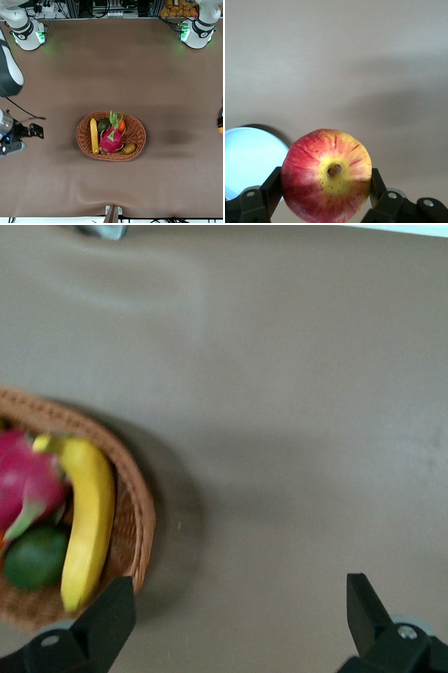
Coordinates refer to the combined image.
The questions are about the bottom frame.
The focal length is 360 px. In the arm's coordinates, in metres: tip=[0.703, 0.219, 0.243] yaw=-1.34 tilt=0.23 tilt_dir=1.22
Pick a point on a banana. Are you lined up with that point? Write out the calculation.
Banana: pixel (89, 520)
Going straight down, the gripper lands at: (295, 505)
Offset right in the image ≈ -0.215 m
Offset up in the image ≈ -0.011 m
Image right, in the arm's axes = (cos(yaw), sin(yaw)) = (cos(-1.34), sin(-1.34)) = (0.229, -0.973)
Image up, in the arm's axes = (-sin(yaw), cos(yaw)) = (0.973, 0.229)
Move = offset right × image right + offset up × image up = -0.215 × (0.229, -0.973) + (-0.011) × (0.973, 0.229) = (-0.060, 0.207) m
New position = tip + move = (0.703, 0.219) + (-0.060, 0.207) = (0.643, 0.426) m
Length of the move = √((-0.060)² + 0.207²) = 0.216 m
Lined up (within 0.02 m)? 0.216 ≥ 0.02, so no
